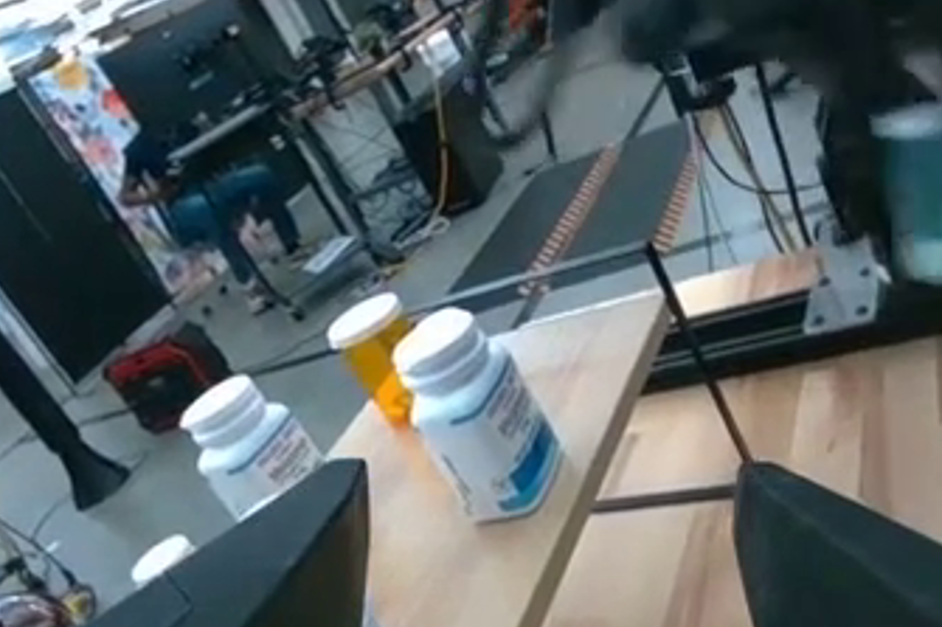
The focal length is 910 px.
> Is the white bottle at (479, 420) small enough across to fit a 0.024 m opening? Reply YES or NO.
NO
> Tell me the actual length of the white bottle at (479, 420). Measure in meters.
0.092 m
> how far apart the white bottle at (479, 420) and the white cap at (372, 313)
Measure in meters.
0.160 m
> Camera distance of the white cap at (372, 313)? Measure in meters.
0.511 m
